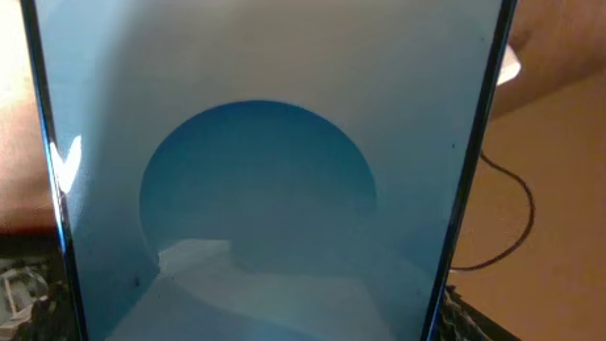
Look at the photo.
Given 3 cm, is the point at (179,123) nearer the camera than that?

No

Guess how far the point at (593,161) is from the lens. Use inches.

30.3 in

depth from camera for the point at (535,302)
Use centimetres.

77.4 cm

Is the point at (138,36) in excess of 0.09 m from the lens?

No

